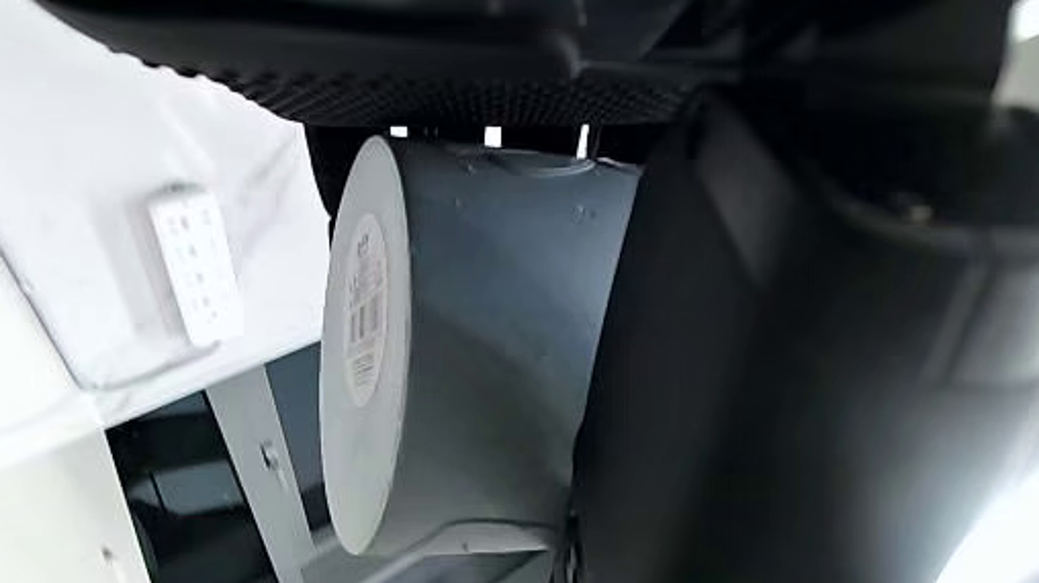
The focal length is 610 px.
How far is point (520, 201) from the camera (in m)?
0.09
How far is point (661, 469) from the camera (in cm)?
5.6
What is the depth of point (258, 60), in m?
0.06
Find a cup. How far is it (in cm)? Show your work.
Position in the image: (461, 361)
Edge pixels: (441, 532), (493, 149)
Span in the image = √((493 − 441)² + (532 − 149)²) = 387 px
True span ≈ 5.3 cm
Distance = focal length × true span ÷ span in the image = 610 × 5.3 ÷ 387 = 8.4 cm
